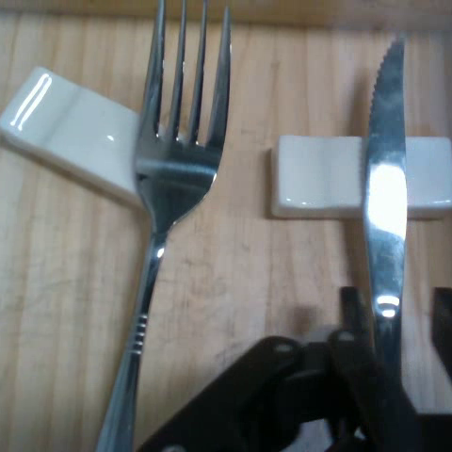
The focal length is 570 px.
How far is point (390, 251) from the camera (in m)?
0.226
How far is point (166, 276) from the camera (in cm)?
23.3
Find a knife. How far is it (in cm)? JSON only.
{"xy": [384, 202], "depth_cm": 22.9}
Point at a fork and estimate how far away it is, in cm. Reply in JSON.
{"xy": [175, 169], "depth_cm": 22.0}
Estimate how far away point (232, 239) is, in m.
0.239
